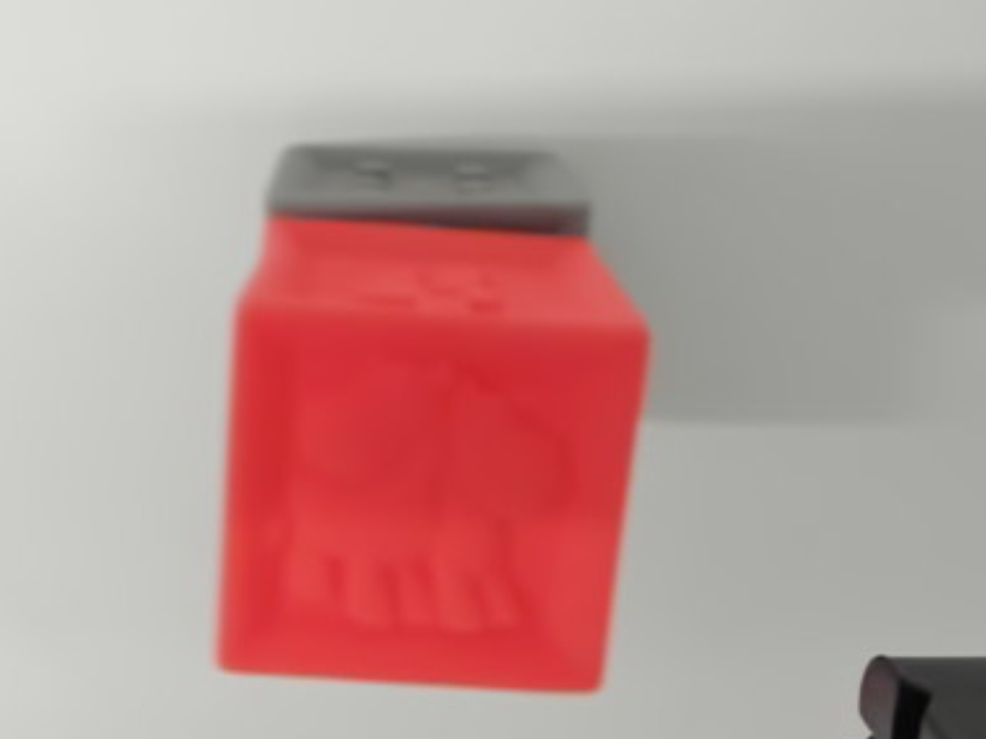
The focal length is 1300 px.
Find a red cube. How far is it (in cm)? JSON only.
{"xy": [440, 378], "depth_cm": 16.9}
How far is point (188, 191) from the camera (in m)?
0.265
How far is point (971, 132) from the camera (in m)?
0.261
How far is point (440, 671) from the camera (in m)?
0.179
